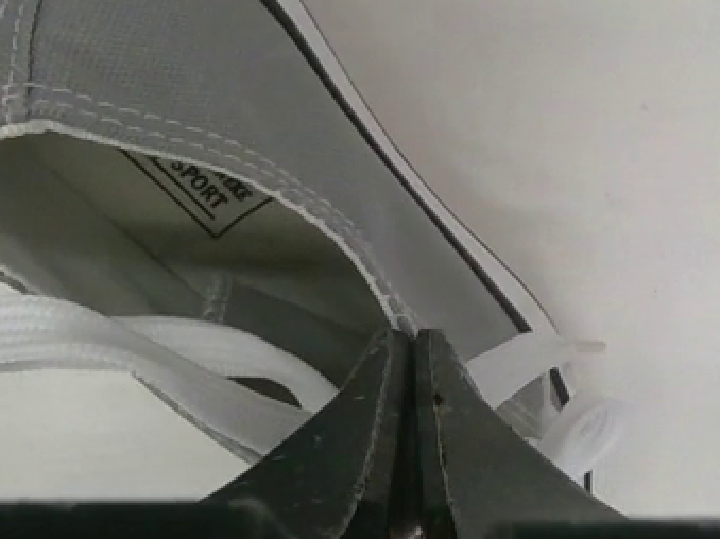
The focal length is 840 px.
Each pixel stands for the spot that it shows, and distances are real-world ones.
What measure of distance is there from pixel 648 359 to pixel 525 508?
0.234 m

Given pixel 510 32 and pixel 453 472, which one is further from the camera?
pixel 510 32

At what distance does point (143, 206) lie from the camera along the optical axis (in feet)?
0.511

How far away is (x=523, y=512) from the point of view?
0.241 feet

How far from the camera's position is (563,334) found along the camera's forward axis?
0.279 m

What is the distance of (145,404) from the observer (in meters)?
0.255

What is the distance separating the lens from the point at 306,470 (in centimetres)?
8.7

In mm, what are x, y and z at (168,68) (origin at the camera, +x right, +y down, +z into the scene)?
(-29, -30, 127)

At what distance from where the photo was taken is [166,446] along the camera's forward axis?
260 mm

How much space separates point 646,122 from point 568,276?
0.057 m

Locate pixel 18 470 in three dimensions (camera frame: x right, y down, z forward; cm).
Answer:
(-9.9, 5.8, 25.2)

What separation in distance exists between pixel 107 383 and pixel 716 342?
0.209m

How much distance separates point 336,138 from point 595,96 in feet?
0.427

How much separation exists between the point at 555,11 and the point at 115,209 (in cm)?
15.2

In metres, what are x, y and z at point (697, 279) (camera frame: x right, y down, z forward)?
(0.119, 0.003, 0.285)

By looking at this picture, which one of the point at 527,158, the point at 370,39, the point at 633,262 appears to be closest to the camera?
the point at 370,39

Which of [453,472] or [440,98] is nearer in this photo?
[453,472]

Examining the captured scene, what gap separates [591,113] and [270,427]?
164mm

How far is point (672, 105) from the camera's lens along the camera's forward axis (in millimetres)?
262

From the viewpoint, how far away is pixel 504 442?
0.307 ft

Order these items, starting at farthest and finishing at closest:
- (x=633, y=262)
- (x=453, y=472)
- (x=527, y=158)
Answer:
(x=633, y=262)
(x=527, y=158)
(x=453, y=472)

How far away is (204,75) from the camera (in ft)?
0.432
